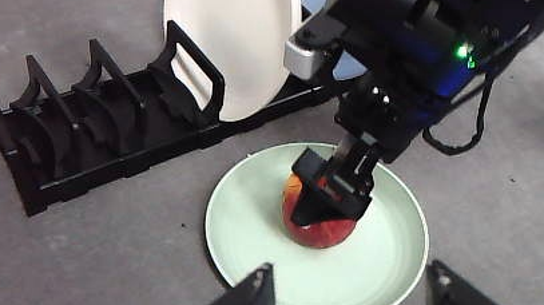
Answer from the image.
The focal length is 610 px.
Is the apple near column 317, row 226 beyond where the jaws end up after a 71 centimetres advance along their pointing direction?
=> no
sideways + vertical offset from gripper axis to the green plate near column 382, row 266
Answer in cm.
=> 2.8 centimetres right and 21.0 centimetres down
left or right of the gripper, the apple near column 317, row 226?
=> left
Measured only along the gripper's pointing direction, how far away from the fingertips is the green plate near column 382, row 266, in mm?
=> 364 millimetres
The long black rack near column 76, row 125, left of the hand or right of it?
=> left
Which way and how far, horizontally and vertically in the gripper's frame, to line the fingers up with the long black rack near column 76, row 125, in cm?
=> 22.8 centimetres left and 7.8 centimetres down
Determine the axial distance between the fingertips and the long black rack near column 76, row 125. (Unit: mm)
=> 368 millimetres
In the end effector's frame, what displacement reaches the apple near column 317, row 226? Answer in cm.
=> 2.9 centimetres left, 15.8 centimetres down and 34.1 centimetres forward
